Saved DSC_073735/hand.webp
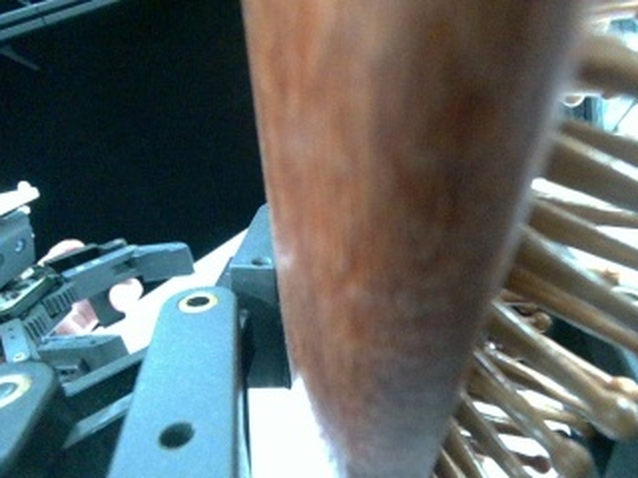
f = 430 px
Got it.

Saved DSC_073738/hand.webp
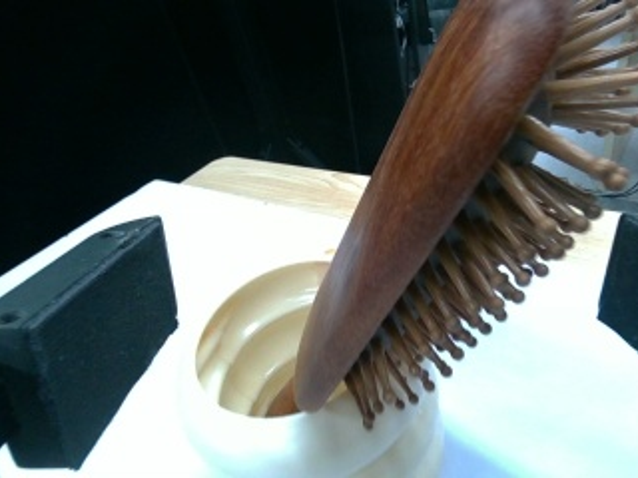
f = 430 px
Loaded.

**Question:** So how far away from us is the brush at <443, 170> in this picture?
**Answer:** The brush at <443, 170> sits about 6.6 cm away.

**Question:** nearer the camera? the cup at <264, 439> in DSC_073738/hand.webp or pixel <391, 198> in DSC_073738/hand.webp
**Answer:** Pixel <391, 198> in DSC_073738/hand.webp, by the look of it.

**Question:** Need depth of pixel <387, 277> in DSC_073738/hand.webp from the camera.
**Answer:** It's roughly 8.1 cm from the lens.

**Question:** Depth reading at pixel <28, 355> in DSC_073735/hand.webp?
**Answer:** It's roughly 22.4 cm from the lens.

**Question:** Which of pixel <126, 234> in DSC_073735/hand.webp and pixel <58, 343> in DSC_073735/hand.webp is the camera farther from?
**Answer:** I'd go with pixel <126, 234> in DSC_073735/hand.webp.

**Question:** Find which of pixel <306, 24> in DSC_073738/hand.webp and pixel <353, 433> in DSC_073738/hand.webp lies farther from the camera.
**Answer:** The farther one is pixel <306, 24> in DSC_073738/hand.webp.

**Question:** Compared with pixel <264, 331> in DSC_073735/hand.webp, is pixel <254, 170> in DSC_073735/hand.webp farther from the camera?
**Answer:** yes

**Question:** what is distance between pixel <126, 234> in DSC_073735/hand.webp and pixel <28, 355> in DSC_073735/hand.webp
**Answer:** Around 103.4 cm.

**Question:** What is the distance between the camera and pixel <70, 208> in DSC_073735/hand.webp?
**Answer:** Depth: 112.0 cm.

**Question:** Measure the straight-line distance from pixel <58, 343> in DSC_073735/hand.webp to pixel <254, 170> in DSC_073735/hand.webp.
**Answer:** Roughly 106.6 cm.

